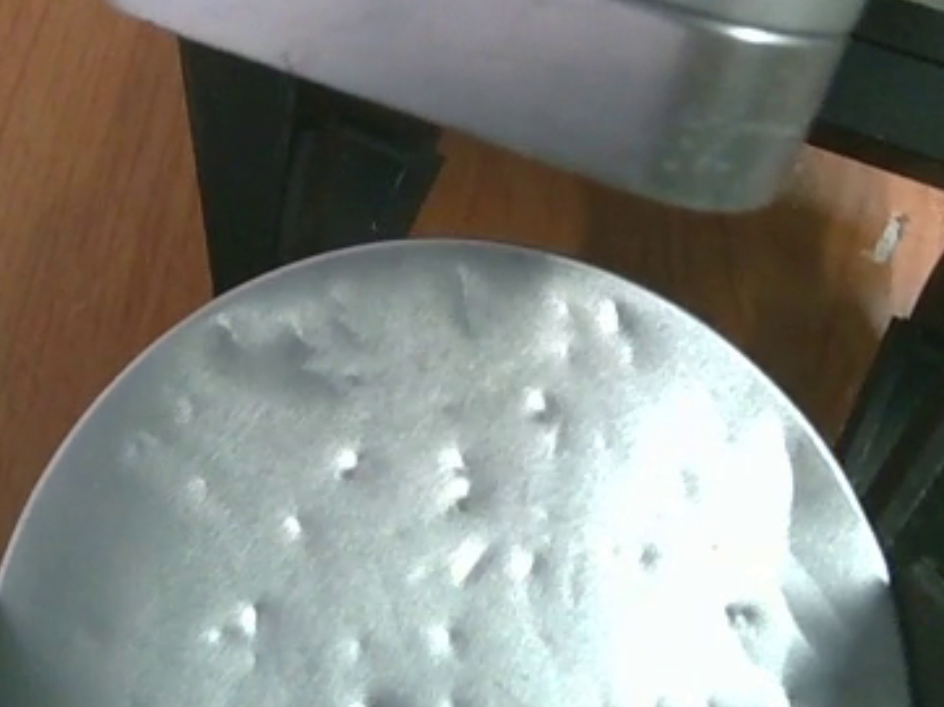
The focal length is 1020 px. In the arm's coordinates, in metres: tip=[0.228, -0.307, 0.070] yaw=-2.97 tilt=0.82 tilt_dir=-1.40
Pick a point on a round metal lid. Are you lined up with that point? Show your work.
Round metal lid: pixel (439, 572)
Going straight down, the gripper lands at: (446, 644)
Error right in the image ≈ -0.001 m
Error up in the image ≈ 0.005 m
Image right, in the arm's axes = (cos(yaw), sin(yaw)) = (cos(-2.97), sin(-2.97)) = (-0.985, -0.171)
Image up, in the arm's axes = (-sin(yaw), cos(yaw)) = (0.171, -0.985)
Move = error right * image right + error up * image up = -0.001 * (-0.985, -0.171) + 0.005 * (0.171, -0.985) = (0.002, -0.005) m
New position = tip + move = (0.228, -0.307) + (0.002, -0.005) = (0.230, -0.312) m
Distance to move = sqrt(0.002^2 + (-0.005)^2) = 0.005 m
Lined up (within 0.02 m)? 0.005 < 0.02, so yes
